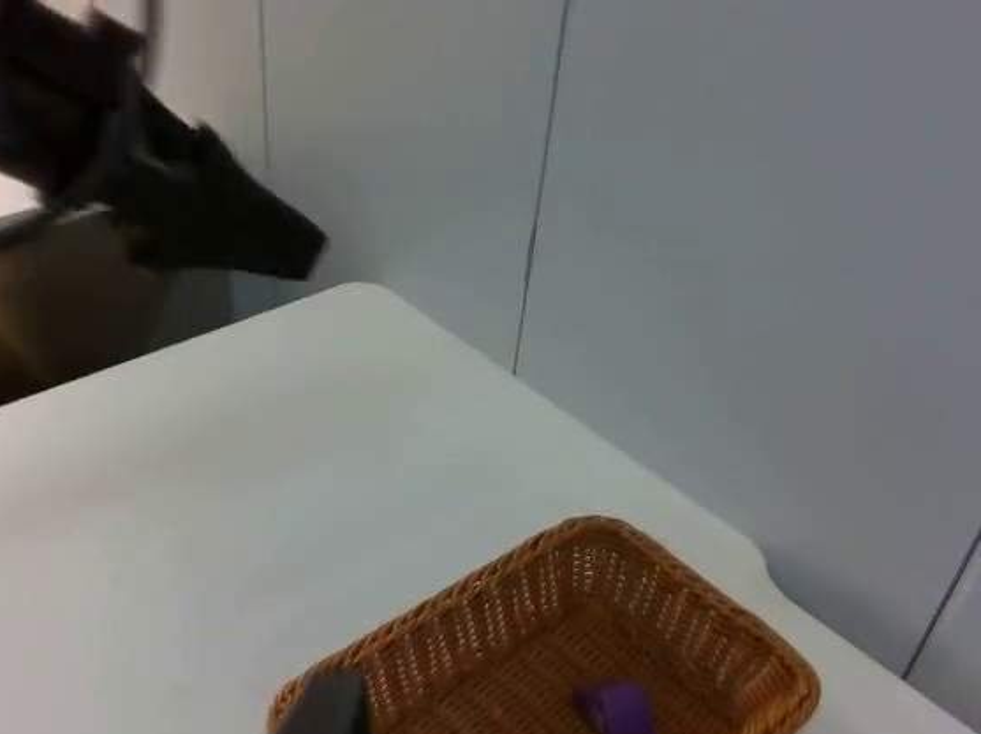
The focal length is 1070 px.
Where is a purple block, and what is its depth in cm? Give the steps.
Pixel: (615, 708)
Endpoints: (594, 729), (651, 719)
Span in pixels = √((651 - 594)² + (729 - 719)²) = 58 px
Real span ≈ 3.5 cm
Depth = focal length · real span / span in pixels = 1070 · 3.5 / 58 = 64.6 cm
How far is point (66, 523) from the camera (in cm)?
79.9
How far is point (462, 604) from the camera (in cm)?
68.9
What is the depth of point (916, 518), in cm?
71.4
